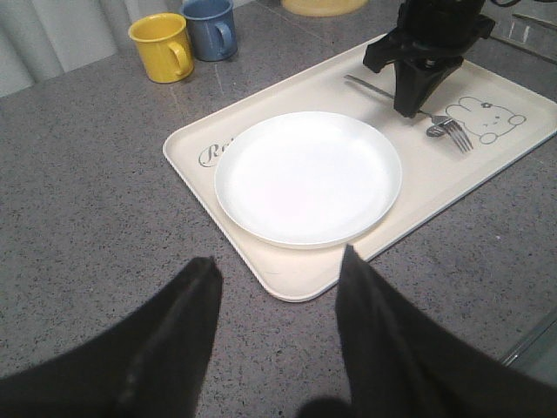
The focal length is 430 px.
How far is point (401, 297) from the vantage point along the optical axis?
0.095 m

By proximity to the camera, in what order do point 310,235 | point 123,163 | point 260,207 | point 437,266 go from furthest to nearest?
1. point 123,163
2. point 260,207
3. point 310,235
4. point 437,266

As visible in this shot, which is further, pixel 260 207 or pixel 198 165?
pixel 198 165

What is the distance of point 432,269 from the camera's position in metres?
0.356

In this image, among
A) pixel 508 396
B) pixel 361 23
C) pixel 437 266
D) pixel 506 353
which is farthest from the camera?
pixel 361 23

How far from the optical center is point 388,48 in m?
0.381

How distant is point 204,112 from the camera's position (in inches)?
21.18

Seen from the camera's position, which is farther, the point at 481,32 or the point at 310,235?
the point at 481,32

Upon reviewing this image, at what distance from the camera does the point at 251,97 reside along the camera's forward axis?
0.529 metres

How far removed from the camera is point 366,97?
1.718 feet

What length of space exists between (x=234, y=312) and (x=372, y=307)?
0.270 metres

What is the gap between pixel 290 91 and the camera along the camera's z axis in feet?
1.797

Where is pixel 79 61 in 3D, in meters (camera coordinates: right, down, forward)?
(-0.300, -0.193, 0.648)

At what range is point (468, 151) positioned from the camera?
0.441 metres

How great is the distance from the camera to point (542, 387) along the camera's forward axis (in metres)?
0.064

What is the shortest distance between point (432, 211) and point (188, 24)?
412 mm

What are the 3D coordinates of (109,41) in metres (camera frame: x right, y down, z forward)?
(-0.260, -0.227, 0.657)

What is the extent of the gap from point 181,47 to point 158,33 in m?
0.060

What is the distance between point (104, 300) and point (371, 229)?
240mm

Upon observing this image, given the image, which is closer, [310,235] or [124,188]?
[310,235]

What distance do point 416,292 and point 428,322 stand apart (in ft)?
0.910

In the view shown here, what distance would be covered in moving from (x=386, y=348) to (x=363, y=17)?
26.09 inches

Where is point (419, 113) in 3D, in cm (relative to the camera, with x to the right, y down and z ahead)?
(16.0, -8.7, 49.1)
